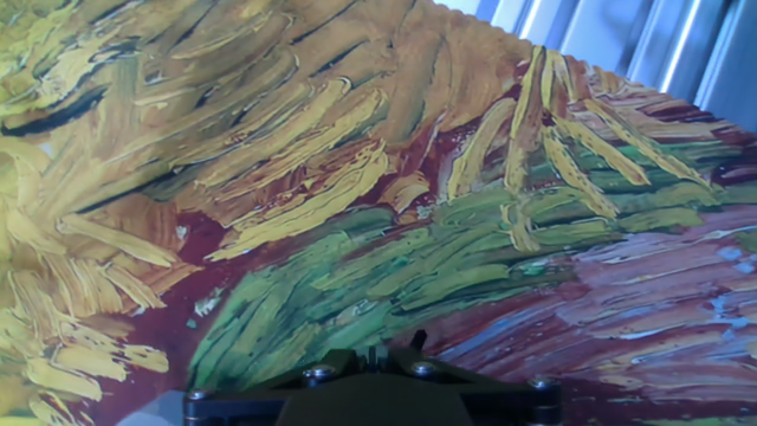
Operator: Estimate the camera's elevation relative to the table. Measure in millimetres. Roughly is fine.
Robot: 277 mm
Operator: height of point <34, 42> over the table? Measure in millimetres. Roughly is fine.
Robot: 0 mm
